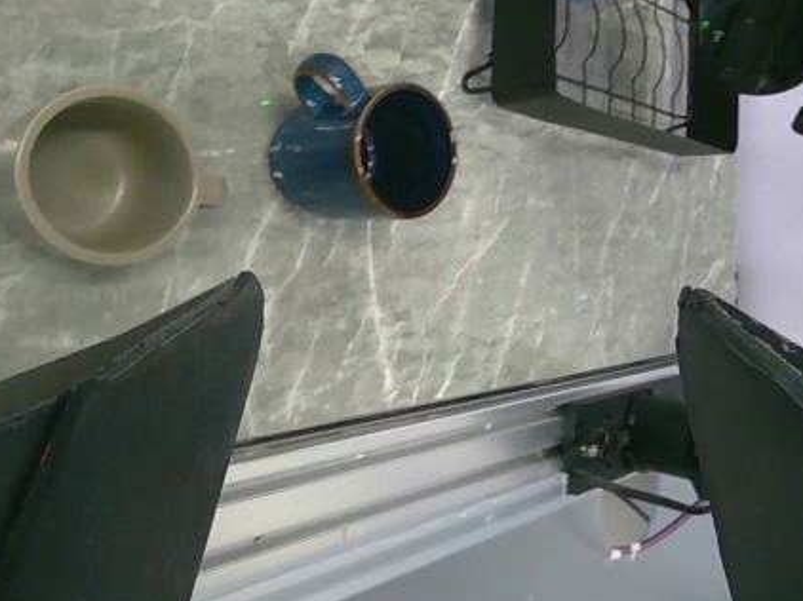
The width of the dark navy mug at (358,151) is 87 millimeters.
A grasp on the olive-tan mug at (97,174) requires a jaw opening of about 69 millimeters.
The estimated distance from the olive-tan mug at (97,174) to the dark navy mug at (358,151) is 109 millimeters.
